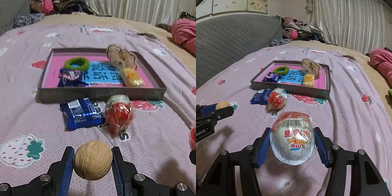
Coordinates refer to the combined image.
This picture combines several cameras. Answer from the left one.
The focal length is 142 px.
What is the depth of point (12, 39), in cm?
56.3
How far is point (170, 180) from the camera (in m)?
0.177
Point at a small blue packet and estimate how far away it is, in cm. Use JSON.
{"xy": [71, 77], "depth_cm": 31.6}
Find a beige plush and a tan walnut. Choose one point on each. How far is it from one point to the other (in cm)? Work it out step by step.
Beige plush: at (120, 55), depth ≈ 40.9 cm
Tan walnut: at (93, 160), depth ≈ 10.0 cm
Difference in the image plane ≈ 23.0 cm
Depth difference = 40.9 - 10.0 = 30.9 cm
Straight-line distance = √(difference in the image plane² + depth difference²) = √(23.0² + 30.9²) = 38.5 cm
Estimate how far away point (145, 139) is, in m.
0.235
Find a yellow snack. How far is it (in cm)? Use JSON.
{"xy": [133, 77], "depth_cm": 33.4}
